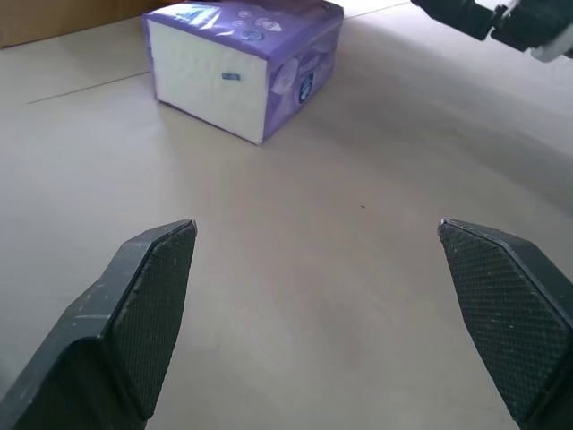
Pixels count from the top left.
Tell me the distance from the viewpoint to point (363,208). Answer: 19.7 centimetres.
What's the range from the camera to point (299,376)? Answer: 13.1 centimetres.
Give me the direct distance from point (231,144) to point (185,176). Answer: 4.2 centimetres.
